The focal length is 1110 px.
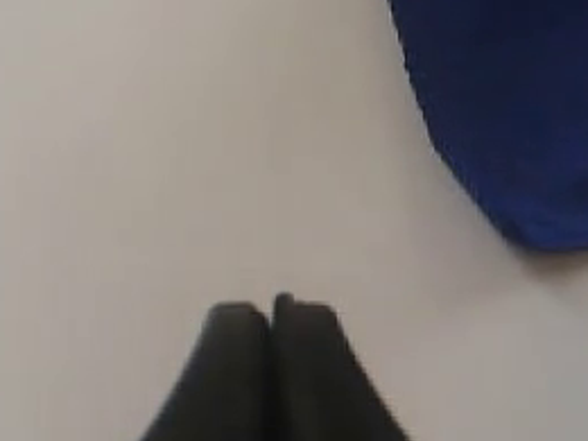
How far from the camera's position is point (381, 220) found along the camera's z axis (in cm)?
31.7

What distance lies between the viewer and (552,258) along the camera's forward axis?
0.320 meters

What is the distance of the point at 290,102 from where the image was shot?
0.322 meters

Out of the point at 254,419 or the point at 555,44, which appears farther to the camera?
the point at 555,44

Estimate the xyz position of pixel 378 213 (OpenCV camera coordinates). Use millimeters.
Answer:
(24, -2, 317)

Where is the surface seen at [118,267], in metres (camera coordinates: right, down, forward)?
(-0.047, 0.013, 0.302)

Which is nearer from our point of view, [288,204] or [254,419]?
[254,419]

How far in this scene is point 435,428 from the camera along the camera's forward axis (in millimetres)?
304

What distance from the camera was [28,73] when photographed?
313 millimetres

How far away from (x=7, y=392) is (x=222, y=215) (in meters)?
0.073

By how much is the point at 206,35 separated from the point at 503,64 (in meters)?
0.088

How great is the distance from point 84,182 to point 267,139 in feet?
0.175

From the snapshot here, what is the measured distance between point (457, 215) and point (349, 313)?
0.140 feet

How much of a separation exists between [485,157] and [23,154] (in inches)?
5.14

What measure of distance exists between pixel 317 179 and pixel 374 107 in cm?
2.9

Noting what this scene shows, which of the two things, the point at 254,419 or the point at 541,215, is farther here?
the point at 541,215

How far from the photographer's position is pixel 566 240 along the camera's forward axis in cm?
31.6

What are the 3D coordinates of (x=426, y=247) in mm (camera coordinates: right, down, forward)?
(37, 7, 316)

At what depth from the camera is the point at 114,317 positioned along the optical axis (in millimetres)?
299

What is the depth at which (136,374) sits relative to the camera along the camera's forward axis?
11.65 inches

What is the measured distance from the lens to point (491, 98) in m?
0.325
